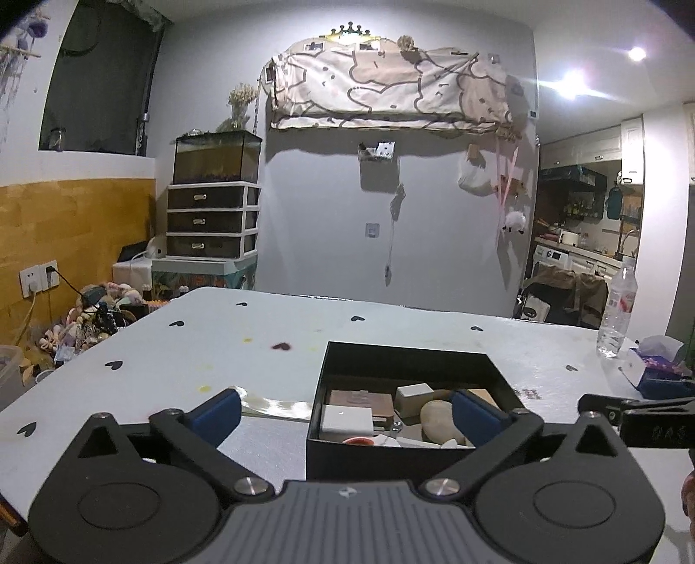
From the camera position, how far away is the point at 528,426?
0.080 metres

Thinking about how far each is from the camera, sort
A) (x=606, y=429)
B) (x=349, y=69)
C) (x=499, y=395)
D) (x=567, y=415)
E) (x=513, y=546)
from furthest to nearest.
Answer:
(x=349, y=69) → (x=567, y=415) → (x=499, y=395) → (x=606, y=429) → (x=513, y=546)

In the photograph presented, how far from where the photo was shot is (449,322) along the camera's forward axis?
0.680m

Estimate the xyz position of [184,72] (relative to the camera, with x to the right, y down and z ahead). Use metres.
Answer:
(-0.763, -1.148, 1.055)

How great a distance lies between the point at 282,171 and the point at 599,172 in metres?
2.796

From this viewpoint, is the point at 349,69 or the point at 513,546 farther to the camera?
the point at 349,69

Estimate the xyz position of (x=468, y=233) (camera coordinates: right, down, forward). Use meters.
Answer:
(0.491, -0.335, 1.216)

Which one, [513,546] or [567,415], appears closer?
[513,546]

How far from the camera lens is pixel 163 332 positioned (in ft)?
1.657

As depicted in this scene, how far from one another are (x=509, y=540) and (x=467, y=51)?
1527 mm

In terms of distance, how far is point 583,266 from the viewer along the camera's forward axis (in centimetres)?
208.1

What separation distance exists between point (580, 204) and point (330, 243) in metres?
2.977

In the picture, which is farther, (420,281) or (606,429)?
(420,281)

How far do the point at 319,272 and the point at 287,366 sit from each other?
0.913 m

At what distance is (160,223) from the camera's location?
1300 millimetres

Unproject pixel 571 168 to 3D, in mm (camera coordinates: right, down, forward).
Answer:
(2083, -1375, 2241)

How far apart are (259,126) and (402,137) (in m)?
0.589

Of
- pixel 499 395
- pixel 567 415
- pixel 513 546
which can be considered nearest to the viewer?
pixel 513 546

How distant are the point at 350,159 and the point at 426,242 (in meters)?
0.450

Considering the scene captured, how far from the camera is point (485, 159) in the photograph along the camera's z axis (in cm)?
109.8

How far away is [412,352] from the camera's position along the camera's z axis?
0.378 metres

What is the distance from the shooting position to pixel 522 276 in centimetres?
124.6

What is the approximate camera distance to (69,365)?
1.146 feet
